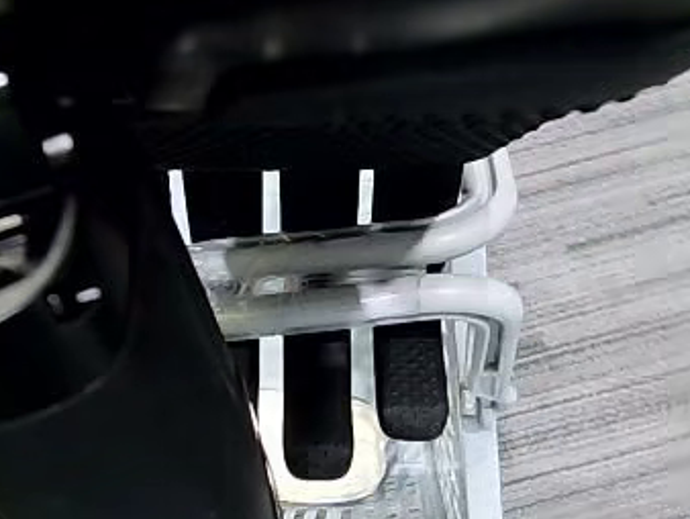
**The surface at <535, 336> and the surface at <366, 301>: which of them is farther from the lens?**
the surface at <535, 336>

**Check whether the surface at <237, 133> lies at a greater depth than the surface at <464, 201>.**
no

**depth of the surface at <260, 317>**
4.2 inches

